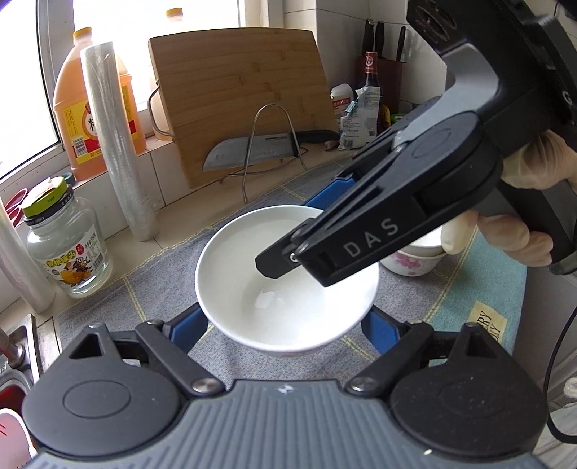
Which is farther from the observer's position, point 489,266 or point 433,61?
point 433,61

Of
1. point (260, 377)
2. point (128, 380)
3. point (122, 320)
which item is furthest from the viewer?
point (122, 320)

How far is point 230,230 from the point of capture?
18.5cm

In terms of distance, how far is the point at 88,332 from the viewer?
0.253ft

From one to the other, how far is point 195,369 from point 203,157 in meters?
0.363

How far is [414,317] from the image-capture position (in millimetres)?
259

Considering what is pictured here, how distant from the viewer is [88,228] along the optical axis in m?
0.274

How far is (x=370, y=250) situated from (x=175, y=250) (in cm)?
31.5

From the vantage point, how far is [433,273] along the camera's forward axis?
305 millimetres

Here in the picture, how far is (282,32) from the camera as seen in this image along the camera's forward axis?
41.0 cm

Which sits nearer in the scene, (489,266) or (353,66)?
(489,266)

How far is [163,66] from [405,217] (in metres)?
0.397

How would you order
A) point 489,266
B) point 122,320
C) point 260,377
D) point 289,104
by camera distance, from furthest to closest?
point 289,104
point 489,266
point 122,320
point 260,377

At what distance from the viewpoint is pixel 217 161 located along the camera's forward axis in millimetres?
389

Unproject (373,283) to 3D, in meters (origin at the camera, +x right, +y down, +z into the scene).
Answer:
(0.048, 0.023, 0.142)

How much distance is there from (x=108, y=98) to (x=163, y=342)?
32.4cm

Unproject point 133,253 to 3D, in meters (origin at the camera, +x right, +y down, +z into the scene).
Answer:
(-0.228, 0.016, 0.359)

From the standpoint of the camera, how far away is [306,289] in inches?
7.20

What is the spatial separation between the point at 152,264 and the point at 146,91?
337 mm

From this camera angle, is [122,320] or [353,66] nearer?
[122,320]

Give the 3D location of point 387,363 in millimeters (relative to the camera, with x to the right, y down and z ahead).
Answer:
(30, 36, 70)

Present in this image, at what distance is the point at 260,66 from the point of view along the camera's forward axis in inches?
15.81

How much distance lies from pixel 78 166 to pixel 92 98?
0.434 ft
